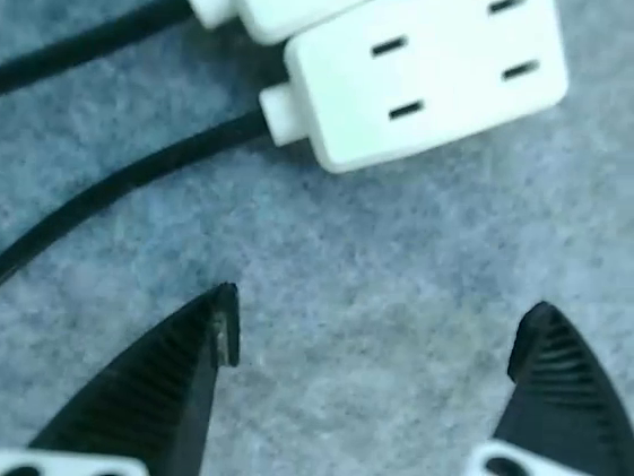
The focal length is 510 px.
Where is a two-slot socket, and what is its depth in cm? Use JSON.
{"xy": [517, 0], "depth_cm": 9.0}
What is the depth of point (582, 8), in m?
0.108
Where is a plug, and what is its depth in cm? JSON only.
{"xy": [454, 54], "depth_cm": 9.2}
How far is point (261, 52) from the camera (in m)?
0.107
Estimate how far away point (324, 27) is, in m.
0.091
